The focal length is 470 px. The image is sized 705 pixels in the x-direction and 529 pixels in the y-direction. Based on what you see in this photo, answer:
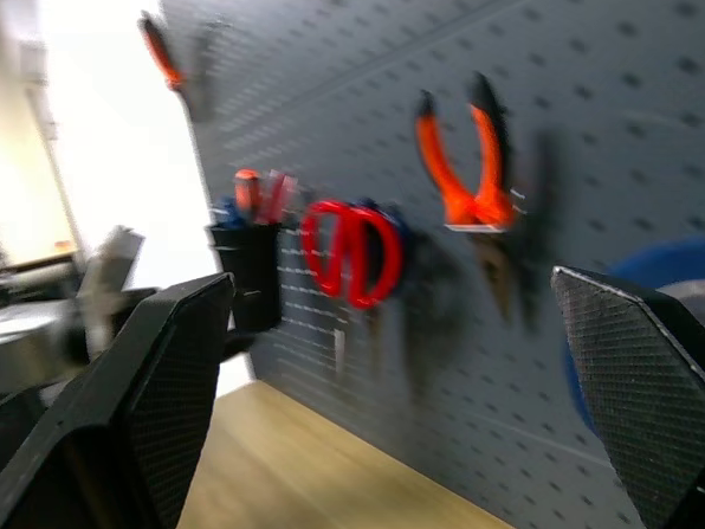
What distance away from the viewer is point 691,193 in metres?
0.217

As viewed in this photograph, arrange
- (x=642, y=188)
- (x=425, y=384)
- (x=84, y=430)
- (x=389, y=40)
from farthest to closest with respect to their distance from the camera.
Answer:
(x=425, y=384) > (x=389, y=40) > (x=642, y=188) > (x=84, y=430)

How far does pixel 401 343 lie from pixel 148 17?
0.648 meters

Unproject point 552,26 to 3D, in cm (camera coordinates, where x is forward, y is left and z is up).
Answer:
(24.6, -10.7, 12.7)

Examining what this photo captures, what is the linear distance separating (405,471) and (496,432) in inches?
5.98

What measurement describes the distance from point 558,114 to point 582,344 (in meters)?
0.200

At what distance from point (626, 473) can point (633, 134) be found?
20.3 centimetres

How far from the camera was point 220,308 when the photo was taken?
9.4 centimetres

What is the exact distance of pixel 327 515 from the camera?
449 millimetres

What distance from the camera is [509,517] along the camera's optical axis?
38.7cm

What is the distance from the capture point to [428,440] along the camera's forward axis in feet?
1.464

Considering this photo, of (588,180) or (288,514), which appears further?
(288,514)

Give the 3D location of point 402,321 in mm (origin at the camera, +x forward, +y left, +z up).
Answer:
(418, -45, -51)

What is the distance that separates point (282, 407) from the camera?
682 millimetres

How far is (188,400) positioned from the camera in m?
0.076

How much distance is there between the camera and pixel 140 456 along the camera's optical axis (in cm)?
6.2

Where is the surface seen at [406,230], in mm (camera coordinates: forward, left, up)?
(378, -43, 28)

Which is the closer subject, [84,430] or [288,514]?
[84,430]

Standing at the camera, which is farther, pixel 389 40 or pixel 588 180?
pixel 389 40

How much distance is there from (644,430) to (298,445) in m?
0.550

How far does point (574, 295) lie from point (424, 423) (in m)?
0.376

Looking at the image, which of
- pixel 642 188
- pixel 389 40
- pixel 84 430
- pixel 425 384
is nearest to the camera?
pixel 84 430

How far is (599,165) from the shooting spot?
0.808ft
